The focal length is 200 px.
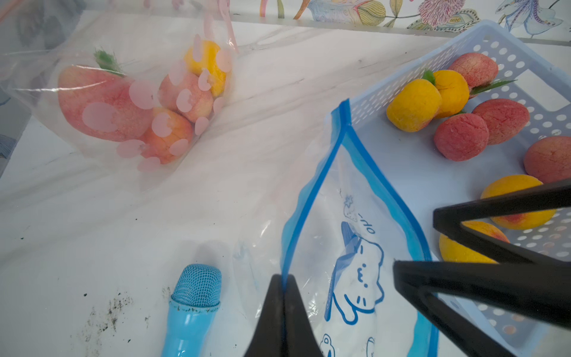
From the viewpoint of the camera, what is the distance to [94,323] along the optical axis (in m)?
0.208

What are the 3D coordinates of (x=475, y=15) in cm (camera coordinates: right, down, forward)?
(41.0, -31.5, 42.4)

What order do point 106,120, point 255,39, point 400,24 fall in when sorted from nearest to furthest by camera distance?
point 106,120, point 255,39, point 400,24

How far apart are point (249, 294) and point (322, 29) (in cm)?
43.5

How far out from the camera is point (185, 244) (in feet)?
0.787

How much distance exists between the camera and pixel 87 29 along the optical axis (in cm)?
34.3

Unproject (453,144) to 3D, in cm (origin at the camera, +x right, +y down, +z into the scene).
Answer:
(23.0, -3.7, 27.0)

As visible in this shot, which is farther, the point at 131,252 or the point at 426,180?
the point at 426,180

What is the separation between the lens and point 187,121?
0.774 ft

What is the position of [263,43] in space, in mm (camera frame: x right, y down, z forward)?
(-35, -219, 360)

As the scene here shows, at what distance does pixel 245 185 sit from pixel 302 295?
0.468 ft

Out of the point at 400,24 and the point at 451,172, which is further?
the point at 400,24

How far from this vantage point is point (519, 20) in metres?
0.440

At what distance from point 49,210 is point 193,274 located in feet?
0.679

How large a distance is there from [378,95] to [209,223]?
0.262 metres

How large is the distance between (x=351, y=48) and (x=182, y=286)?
0.432 metres

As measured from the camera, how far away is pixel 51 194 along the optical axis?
0.813 ft

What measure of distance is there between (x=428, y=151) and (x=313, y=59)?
0.773 feet

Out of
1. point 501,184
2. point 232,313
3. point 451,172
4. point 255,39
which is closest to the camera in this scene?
point 232,313

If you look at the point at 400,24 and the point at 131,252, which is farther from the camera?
the point at 400,24

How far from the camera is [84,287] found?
21.8 centimetres

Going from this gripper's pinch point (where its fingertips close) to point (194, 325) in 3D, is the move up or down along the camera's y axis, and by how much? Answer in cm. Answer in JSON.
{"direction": "down", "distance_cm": 7.6}

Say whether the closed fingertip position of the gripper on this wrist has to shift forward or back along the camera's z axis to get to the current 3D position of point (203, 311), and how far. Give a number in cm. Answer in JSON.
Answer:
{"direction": "forward", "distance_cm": 8.8}

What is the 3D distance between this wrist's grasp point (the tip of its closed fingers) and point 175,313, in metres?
0.144

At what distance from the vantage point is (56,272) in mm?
221

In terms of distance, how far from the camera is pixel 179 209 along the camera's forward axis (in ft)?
0.829

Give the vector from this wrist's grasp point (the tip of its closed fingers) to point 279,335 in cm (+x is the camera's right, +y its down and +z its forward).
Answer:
(-0.1, -0.3, -3.3)
